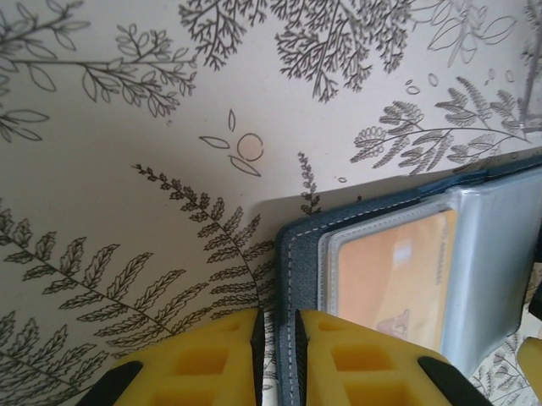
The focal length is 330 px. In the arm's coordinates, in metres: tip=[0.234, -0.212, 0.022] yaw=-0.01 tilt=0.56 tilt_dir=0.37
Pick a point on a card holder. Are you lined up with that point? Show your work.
Card holder: pixel (478, 217)
Going straight down, the gripper lands at: (270, 314)
Error right in the image ≈ 0.089 m
Error up in the image ≈ 0.018 m
Image right, in the arm's axes = (cos(yaw), sin(yaw)) = (cos(-0.01), sin(-0.01)) = (1.000, -0.010)
Image up, in the arm's axes = (-sin(yaw), cos(yaw)) = (0.010, 1.000)
Move = error right × image right + error up × image up = 0.089 × (1.000, -0.010) + 0.018 × (0.010, 1.000) = (0.089, 0.017) m
New position = tip + move = (0.234, -0.212) + (0.089, 0.017) = (0.323, -0.195) m
Length of the move = √(0.089² + 0.017²) = 0.091 m
Lined up (within 0.02 m)? 0.091 ≥ 0.02, so no
